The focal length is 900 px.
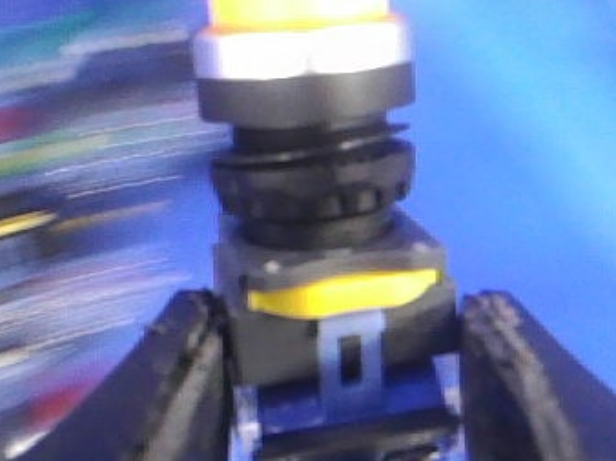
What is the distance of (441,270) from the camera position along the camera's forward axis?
0.111 m

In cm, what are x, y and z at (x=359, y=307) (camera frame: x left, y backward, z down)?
(-0.6, -10.6, 0.9)

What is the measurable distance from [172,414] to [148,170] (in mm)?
239

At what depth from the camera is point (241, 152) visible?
0.363 ft

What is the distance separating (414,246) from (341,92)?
0.021 m

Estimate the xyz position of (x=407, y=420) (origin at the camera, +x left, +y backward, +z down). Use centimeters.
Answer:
(-1.2, -11.2, 2.3)

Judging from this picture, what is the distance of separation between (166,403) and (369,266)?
1.20 inches

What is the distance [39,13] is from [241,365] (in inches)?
10.24

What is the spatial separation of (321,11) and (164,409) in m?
0.047

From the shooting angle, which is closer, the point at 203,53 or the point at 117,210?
the point at 203,53

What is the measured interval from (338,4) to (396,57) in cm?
1.0

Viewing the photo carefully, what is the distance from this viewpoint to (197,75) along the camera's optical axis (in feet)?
0.367

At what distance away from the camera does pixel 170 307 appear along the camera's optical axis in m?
0.109

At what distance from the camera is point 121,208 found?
0.312 meters

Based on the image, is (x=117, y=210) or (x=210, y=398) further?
(x=117, y=210)

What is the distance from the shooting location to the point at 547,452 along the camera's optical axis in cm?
7.9

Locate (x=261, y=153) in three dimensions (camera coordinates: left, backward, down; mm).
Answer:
(6, -108, -9)

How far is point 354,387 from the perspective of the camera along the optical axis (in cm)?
11.0

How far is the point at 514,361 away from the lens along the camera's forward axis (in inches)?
3.69

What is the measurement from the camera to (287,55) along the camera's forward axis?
10.1 cm
